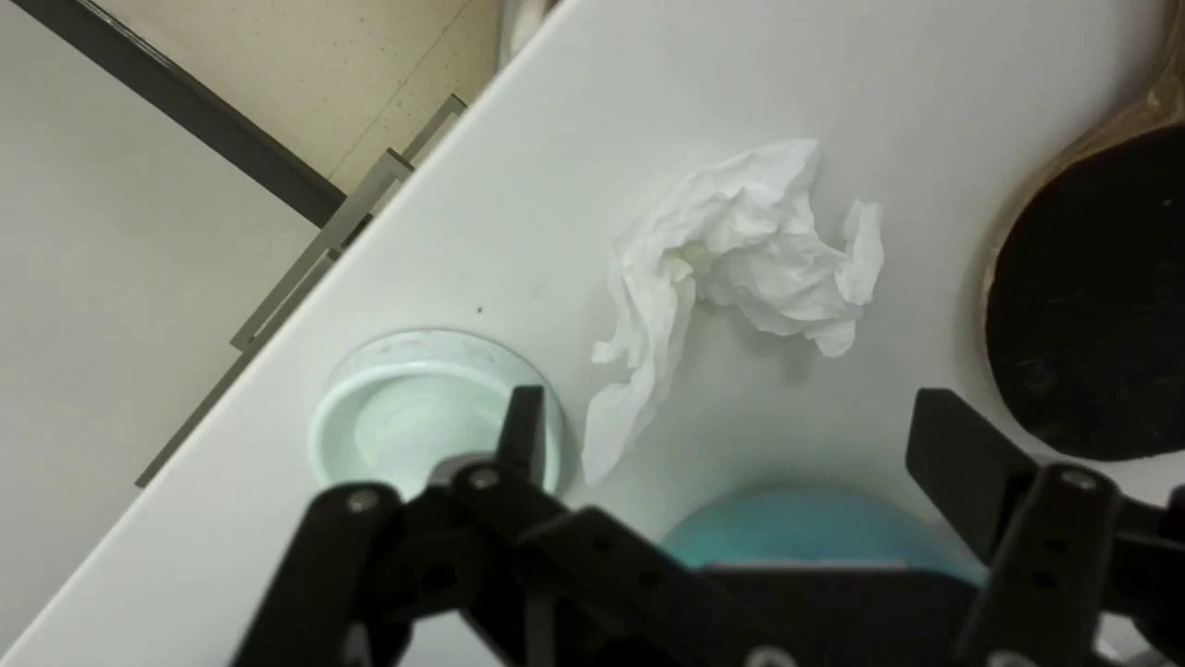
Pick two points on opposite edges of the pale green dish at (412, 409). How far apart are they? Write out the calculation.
Physical span: about 9.3 cm
Opposite edges: (312, 419), (560, 406)
Span in pixels = sqrt((560 - 312)^2 + (419 - 406)^2) = 248 px
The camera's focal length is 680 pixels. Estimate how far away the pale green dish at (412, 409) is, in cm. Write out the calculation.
Distance = focal length * physical span / span in pixels = 680 * 9.3 / 248 = 25.5 cm
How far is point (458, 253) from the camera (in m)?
0.24
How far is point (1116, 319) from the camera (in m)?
0.25
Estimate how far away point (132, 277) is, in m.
0.72
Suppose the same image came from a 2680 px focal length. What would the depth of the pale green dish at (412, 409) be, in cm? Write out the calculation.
Distance = focal length * physical span / span in pixels = 2680 * 9.3 / 248 = 100.5 cm
